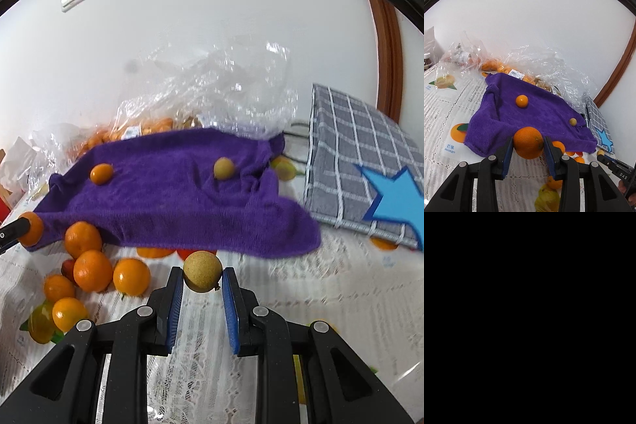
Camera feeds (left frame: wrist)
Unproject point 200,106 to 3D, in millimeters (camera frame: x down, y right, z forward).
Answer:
(-202, -21, 347)

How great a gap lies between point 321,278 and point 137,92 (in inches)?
19.73

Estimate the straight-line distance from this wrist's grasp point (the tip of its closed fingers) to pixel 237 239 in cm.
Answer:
5.4

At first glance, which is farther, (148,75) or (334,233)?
(148,75)

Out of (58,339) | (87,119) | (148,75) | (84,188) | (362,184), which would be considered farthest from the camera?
(87,119)

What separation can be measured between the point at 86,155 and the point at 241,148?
29.8 centimetres

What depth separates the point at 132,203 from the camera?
0.796 ft

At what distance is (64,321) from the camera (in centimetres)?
11.2

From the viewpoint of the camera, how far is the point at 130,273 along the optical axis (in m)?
0.145

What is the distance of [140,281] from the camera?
5.77 inches

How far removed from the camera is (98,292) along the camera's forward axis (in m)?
0.159

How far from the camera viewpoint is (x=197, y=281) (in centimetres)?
11.2

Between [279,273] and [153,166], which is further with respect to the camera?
[153,166]

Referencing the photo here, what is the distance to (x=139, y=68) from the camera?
396 mm

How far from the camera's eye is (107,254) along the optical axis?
0.633 ft

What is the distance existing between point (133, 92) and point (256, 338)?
1.692 feet

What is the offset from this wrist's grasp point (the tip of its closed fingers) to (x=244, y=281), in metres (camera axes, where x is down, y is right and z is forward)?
(0.013, 0.032, 0.030)

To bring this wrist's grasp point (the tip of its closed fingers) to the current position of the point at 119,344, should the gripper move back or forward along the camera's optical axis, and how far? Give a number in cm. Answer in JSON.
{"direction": "back", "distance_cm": 7.3}

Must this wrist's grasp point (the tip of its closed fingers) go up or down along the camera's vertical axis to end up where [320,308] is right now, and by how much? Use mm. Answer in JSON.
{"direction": "down", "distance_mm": 30}

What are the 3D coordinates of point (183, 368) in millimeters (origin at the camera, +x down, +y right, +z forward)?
(108, -19, 107)

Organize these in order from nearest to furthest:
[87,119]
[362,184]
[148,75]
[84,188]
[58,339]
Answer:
[58,339] → [362,184] → [84,188] → [148,75] → [87,119]

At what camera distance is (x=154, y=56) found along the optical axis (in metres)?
0.288

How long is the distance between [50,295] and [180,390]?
0.145m

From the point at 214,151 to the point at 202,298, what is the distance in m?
0.235

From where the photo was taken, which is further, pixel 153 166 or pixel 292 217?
pixel 153 166

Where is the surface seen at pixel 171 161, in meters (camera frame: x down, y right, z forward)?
(-0.080, -0.063, 0.308)

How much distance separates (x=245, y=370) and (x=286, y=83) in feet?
1.145
